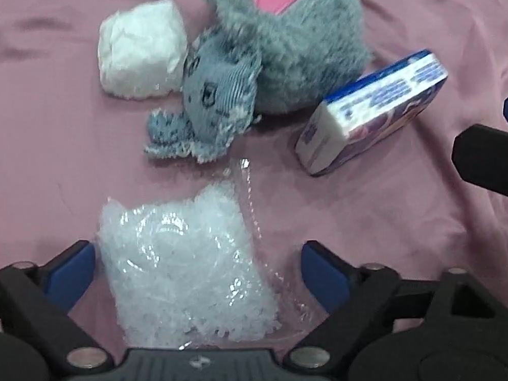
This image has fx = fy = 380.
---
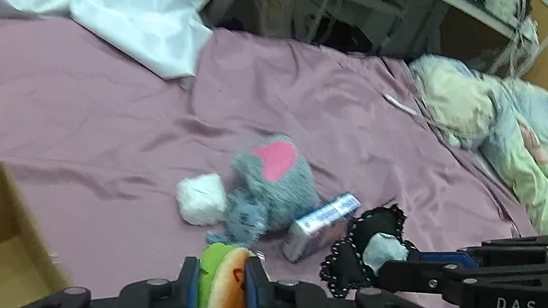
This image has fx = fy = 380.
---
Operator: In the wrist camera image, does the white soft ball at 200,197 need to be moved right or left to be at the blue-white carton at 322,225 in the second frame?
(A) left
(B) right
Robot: B
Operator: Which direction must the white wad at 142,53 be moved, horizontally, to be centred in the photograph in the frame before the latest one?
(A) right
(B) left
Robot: A
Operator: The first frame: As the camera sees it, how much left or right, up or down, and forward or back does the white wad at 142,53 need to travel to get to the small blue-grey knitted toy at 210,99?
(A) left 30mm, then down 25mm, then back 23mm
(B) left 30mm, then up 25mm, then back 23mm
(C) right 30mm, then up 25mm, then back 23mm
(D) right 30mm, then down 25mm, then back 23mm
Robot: D
